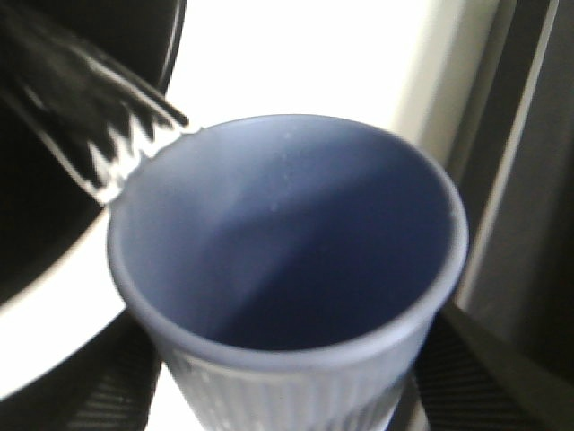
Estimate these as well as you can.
Query: What is the distance between the camera and the ribbed pale blue cup at <292, 292>?
Result: 15.5 cm
Query: depth of the surface at <217, 103>
Result: 38.5 cm
Query: What's the depth to the surface at <133, 75>?
Result: 14.4 cm
Query: Please report the distance between the lens and the surface at <169, 38>.
Result: 16.8 cm
